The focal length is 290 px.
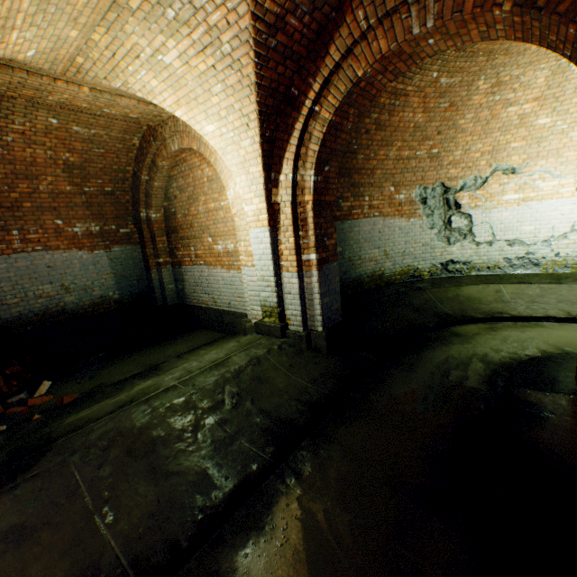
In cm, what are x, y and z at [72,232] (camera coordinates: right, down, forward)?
(-503, -131, 673)

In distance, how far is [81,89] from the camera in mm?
4555

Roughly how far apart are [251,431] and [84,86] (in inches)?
226

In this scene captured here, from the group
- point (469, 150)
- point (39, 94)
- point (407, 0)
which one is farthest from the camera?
point (469, 150)

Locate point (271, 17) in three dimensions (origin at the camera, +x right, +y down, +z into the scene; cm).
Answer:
(-18, -289, 308)

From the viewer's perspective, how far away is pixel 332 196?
15.6ft

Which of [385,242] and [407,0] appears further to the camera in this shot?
[385,242]

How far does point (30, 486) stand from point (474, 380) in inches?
195

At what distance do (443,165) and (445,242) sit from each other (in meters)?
1.80

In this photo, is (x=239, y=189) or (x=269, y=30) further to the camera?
(x=239, y=189)

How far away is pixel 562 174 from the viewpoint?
6.14 m

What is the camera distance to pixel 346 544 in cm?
211

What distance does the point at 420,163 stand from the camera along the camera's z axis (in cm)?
661

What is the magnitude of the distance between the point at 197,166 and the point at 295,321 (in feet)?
13.5

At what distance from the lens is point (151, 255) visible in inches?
308

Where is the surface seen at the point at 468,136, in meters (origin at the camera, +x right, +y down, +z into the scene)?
(3.92, -3.31, 6.29)

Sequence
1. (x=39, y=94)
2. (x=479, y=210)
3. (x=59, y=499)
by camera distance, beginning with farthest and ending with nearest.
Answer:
(x=479, y=210) > (x=39, y=94) > (x=59, y=499)

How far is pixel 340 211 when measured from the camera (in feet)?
19.9

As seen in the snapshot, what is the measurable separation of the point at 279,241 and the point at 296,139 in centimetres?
151

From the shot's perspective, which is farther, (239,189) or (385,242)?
(385,242)

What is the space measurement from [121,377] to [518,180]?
9.22m

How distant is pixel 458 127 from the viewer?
616 cm

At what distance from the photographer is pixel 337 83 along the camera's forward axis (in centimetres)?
372
